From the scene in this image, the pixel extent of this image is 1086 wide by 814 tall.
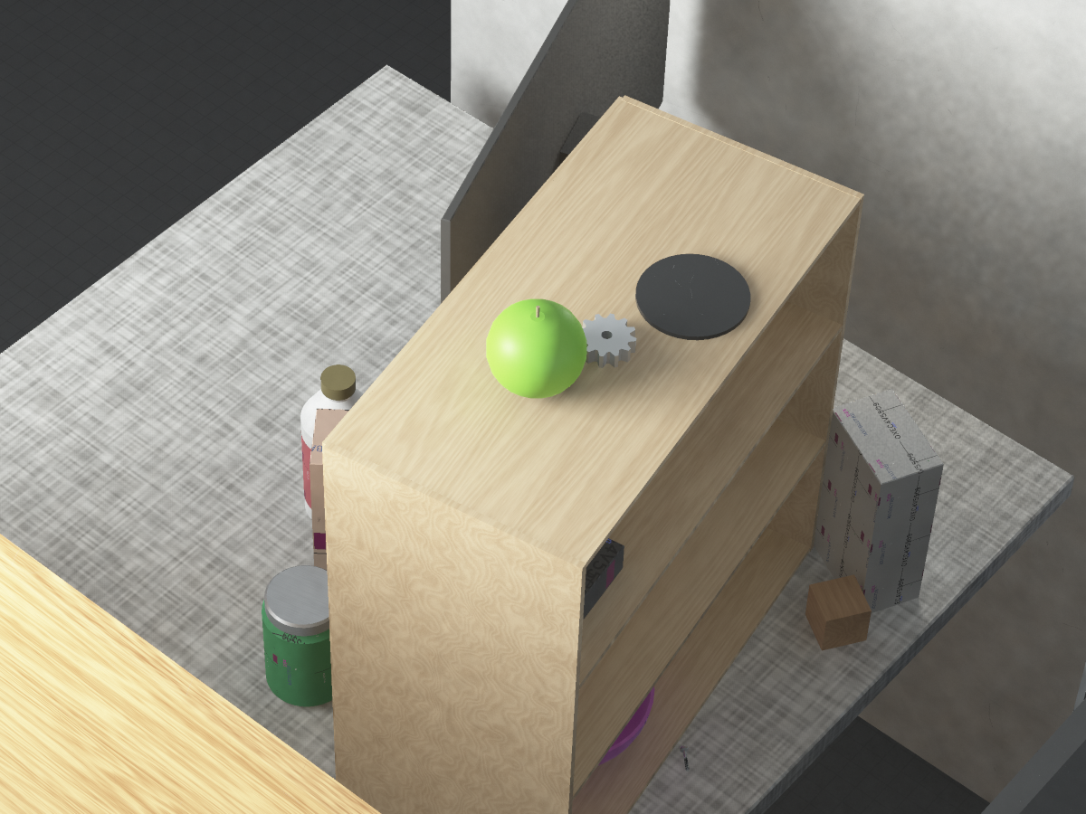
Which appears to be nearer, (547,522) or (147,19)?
(547,522)

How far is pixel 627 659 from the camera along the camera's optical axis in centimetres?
247.1

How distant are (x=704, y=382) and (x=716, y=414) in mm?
174

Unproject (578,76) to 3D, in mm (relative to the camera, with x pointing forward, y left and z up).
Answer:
(2666, -31, 285)

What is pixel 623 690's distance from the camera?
8.040ft

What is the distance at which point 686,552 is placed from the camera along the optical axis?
254.7 cm

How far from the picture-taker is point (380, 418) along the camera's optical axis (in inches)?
88.68

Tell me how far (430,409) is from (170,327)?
2.307ft

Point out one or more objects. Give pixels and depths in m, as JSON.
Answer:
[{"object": "jar", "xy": [298, 636], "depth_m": 2.544}, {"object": "coaster", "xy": [692, 297], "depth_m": 2.337}]

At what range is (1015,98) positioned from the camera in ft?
9.006

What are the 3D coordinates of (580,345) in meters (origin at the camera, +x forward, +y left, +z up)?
(2.238, -0.027, 0.044)

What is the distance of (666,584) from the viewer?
8.279 feet

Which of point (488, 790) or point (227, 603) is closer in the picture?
point (488, 790)

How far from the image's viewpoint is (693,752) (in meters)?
2.595

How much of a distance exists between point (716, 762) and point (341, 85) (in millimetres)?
1792

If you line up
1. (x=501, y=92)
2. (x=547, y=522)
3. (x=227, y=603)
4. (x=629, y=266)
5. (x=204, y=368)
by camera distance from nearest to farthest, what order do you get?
1. (x=547, y=522)
2. (x=629, y=266)
3. (x=227, y=603)
4. (x=204, y=368)
5. (x=501, y=92)

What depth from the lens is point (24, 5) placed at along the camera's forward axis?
4261 mm

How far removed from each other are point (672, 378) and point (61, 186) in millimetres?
1902
